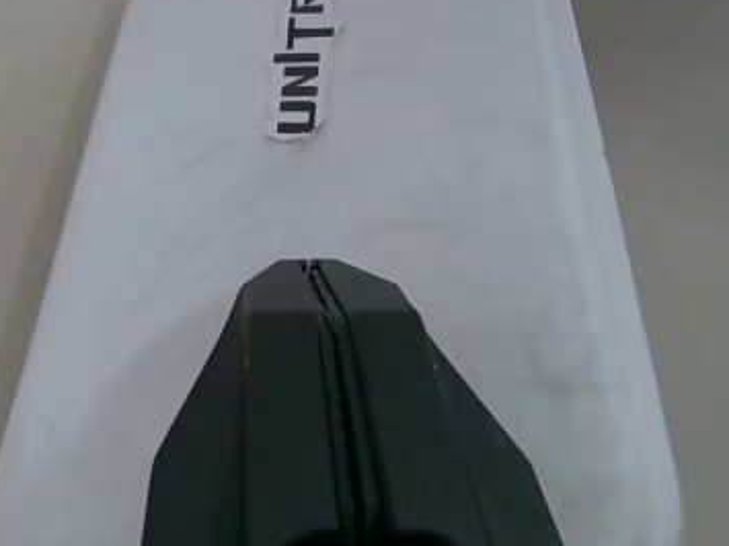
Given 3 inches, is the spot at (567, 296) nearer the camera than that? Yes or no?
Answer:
No.
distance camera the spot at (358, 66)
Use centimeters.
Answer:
12.5
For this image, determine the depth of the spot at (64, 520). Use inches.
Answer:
3.6
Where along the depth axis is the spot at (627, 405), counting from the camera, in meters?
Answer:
0.091
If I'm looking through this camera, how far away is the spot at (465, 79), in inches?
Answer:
4.8
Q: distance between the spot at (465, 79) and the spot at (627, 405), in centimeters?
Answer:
5.4
